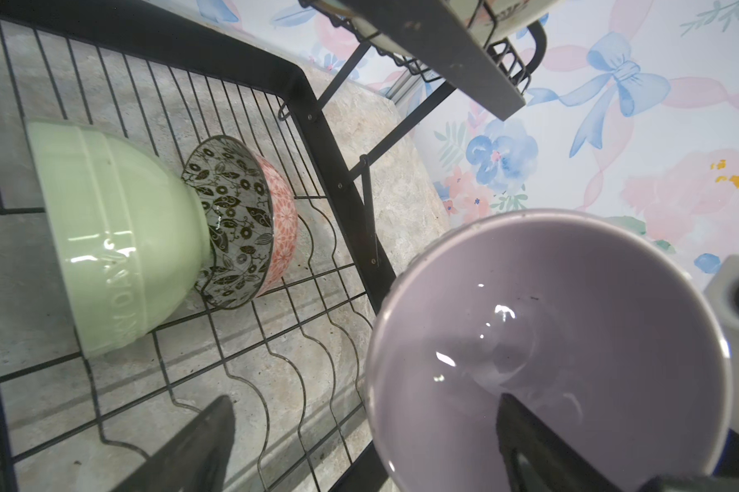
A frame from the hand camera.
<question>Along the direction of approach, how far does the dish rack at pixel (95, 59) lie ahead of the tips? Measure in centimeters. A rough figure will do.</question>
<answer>Along the gripper's pointing direction, the dish rack at pixel (95, 59) lies ahead of the fingertips by 24 centimeters.</answer>
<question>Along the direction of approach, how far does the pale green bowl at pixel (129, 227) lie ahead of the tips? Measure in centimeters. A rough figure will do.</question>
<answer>Along the gripper's pointing direction, the pale green bowl at pixel (129, 227) lies ahead of the fingertips by 5 centimeters.</answer>
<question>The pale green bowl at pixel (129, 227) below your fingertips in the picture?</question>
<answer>No.</answer>
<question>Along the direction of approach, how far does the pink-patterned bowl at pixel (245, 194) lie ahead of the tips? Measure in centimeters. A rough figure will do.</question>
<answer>Along the gripper's pointing direction, the pink-patterned bowl at pixel (245, 194) lies ahead of the fingertips by 18 centimeters.</answer>
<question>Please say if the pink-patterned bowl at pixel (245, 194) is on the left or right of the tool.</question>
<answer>Aligning the TCP with the pink-patterned bowl at pixel (245, 194) requires a shift to the left.</answer>
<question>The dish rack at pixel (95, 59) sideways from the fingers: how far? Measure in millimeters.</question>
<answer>Relative to the jaws, the side-to-side position of the dish rack at pixel (95, 59) is 239 millimeters left.</answer>
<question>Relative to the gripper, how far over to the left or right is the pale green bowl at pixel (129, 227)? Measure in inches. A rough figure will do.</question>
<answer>The TCP must translate sideways to align with the pale green bowl at pixel (129, 227), by 4 inches left.</answer>
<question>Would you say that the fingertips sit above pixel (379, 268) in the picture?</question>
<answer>No.</answer>
